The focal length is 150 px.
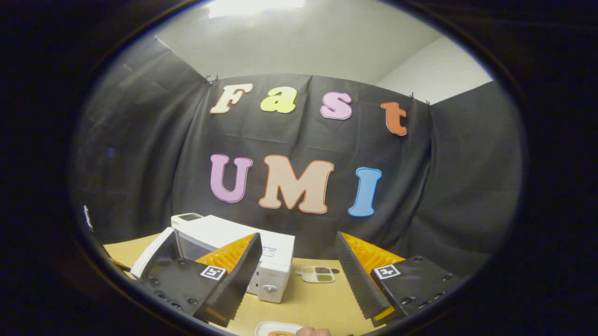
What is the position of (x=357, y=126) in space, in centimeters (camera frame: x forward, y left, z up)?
(77.1, -32.8, 28.4)

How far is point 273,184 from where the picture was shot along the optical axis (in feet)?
2.526

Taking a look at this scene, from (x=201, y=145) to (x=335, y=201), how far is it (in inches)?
35.44

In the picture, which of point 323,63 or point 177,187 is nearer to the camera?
point 177,187

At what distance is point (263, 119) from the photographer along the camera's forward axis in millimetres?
809

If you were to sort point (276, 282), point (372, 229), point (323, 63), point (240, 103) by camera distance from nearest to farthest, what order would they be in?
point (276, 282), point (372, 229), point (240, 103), point (323, 63)

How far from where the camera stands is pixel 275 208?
759 millimetres

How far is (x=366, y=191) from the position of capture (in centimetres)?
74.5

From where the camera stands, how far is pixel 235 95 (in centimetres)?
83.7

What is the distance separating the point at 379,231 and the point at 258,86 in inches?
51.47

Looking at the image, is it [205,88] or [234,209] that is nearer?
[234,209]

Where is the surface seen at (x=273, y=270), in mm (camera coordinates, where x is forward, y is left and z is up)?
(306, 68, -299)

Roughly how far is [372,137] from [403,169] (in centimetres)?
28.9

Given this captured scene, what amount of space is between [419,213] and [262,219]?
0.950m

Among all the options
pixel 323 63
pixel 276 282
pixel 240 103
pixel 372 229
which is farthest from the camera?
pixel 323 63

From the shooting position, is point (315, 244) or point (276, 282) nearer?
point (276, 282)

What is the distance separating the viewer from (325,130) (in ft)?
2.575

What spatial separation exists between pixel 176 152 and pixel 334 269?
1259 millimetres

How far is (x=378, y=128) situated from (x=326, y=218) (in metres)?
0.648

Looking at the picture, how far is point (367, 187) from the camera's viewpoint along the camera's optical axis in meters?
0.746

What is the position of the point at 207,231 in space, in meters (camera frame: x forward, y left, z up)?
(0.439, 0.348, -0.262)

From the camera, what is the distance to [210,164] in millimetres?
784

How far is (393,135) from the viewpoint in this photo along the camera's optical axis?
74.6cm
